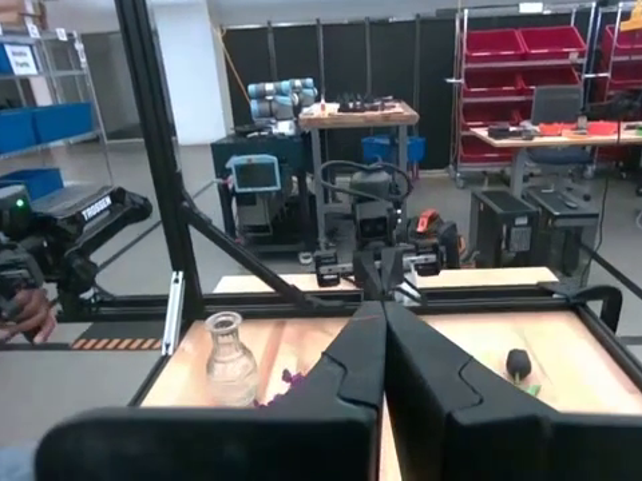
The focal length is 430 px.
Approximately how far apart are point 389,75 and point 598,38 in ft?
6.673

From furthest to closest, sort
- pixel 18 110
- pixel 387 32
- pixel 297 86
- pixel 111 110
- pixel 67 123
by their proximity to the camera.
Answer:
pixel 111 110 > pixel 387 32 > pixel 67 123 > pixel 18 110 > pixel 297 86

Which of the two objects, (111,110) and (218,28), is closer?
(218,28)

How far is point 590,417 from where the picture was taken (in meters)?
0.035

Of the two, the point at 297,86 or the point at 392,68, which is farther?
the point at 392,68

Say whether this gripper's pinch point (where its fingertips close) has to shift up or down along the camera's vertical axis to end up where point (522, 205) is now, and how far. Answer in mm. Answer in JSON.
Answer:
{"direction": "up", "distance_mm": 215}

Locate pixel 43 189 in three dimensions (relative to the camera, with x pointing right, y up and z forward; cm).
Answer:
(-258.0, 48.0, 414.9)

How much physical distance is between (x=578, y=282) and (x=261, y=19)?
4103 millimetres

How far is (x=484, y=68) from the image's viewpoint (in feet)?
13.468

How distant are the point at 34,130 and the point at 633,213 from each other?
496.7 cm

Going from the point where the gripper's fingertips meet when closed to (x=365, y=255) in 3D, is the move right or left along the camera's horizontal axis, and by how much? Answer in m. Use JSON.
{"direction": "right", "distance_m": 0.047}

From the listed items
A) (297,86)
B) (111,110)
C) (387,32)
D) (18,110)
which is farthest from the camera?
(111,110)

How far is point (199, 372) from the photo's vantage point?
70.3cm

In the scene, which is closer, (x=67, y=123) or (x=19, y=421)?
(x=19, y=421)

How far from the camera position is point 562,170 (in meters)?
4.001

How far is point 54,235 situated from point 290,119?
2.124m

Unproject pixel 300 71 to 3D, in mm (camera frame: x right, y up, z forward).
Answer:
(-212, 1787, 4588)

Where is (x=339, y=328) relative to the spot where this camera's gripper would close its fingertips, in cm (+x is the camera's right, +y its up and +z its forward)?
(1.7, -14.0, 67.8)

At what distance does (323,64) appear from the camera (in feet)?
14.839

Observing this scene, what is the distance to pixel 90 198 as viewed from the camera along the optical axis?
94.2cm

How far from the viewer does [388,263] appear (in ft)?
1.937

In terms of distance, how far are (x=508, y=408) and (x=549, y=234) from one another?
2423mm

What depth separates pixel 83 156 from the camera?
18.185 feet

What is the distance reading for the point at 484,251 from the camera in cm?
244.8

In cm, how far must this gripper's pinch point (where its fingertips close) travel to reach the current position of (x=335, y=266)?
53.7

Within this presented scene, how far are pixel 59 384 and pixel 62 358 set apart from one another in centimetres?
21.7

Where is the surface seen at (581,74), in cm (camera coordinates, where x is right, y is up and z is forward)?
(250.8, 160.6, 401.2)
